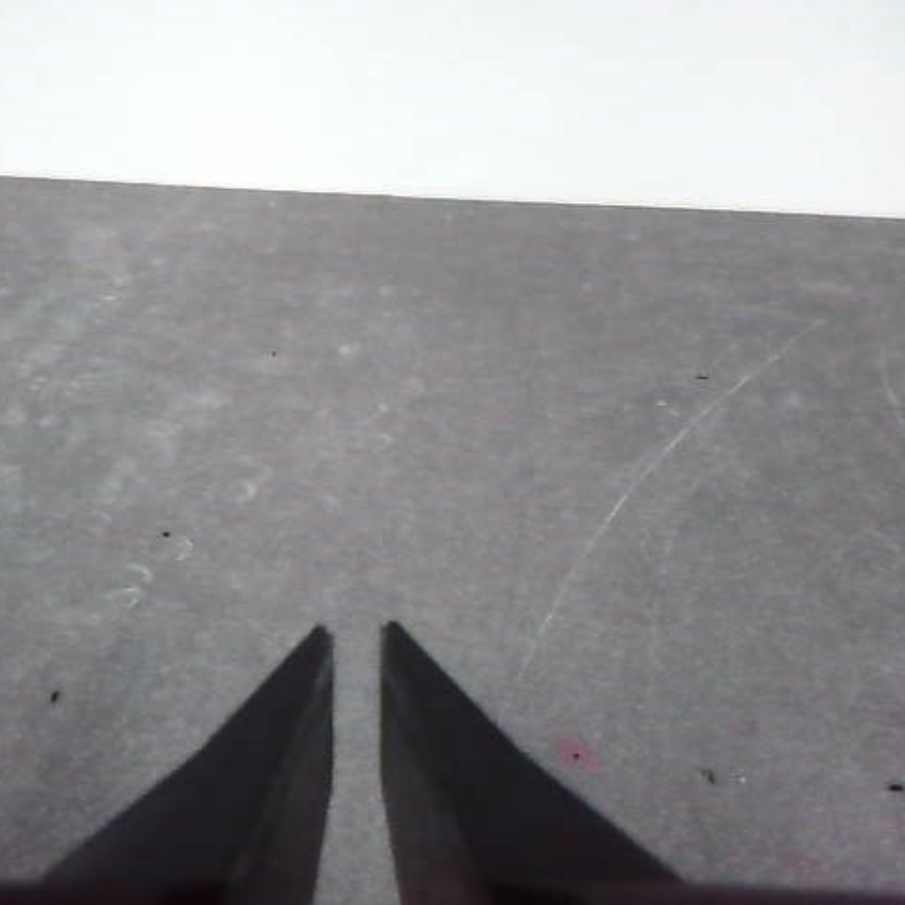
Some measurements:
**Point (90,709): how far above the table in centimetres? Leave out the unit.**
0.0

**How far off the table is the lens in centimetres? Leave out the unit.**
21.3

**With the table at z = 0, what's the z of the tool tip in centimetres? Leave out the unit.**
12.0

